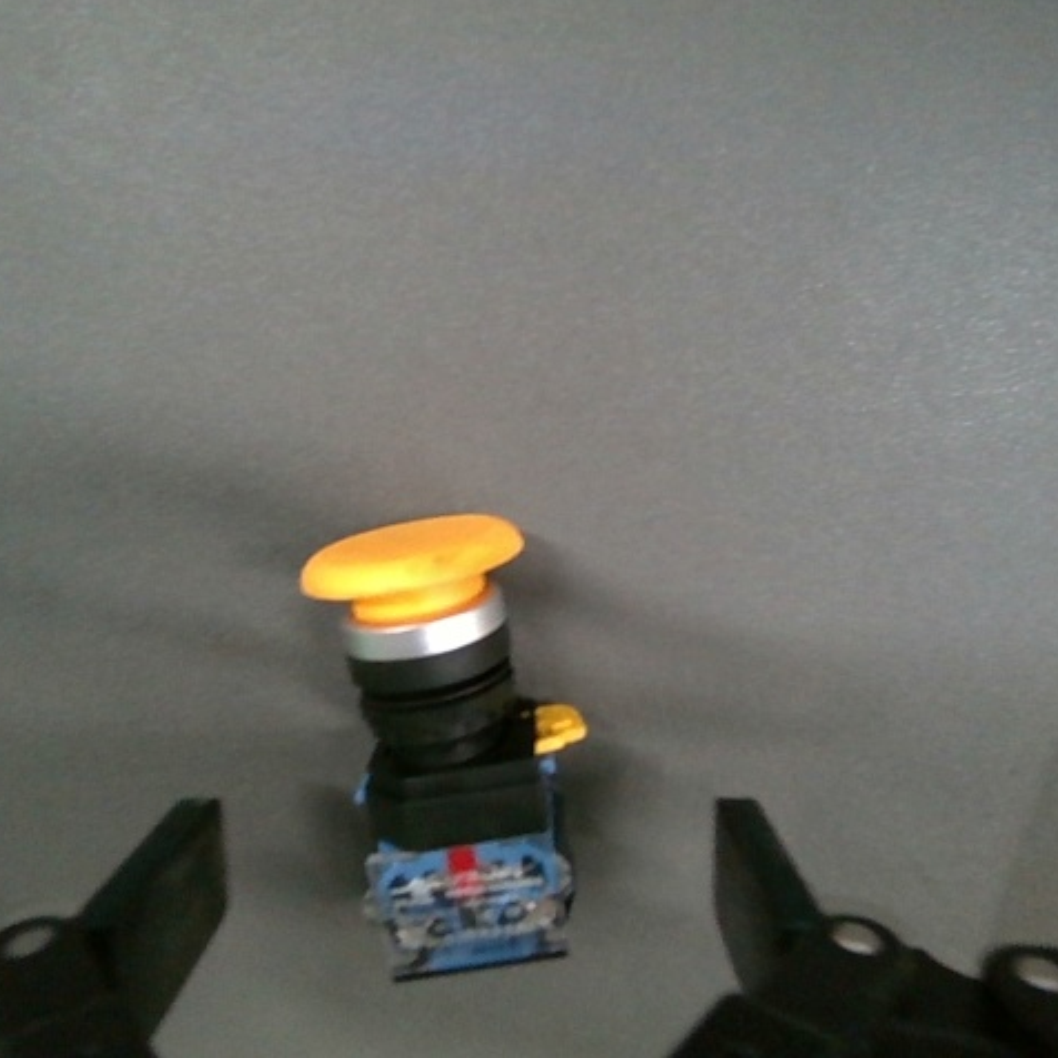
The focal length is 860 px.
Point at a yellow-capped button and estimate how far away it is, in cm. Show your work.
Pixel: (416, 570)
Endpoints: (307, 593), (520, 551)
Apparent span = sqrt((520 - 307)^2 + (593 - 551)^2) = 217 px
Physical span: about 3.8 cm
Distance = focal length * physical span / apparent span = 860 * 3.8 / 217 = 15.1 cm
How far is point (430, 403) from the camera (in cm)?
17.0
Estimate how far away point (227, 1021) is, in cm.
18.8
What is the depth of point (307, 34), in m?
0.161
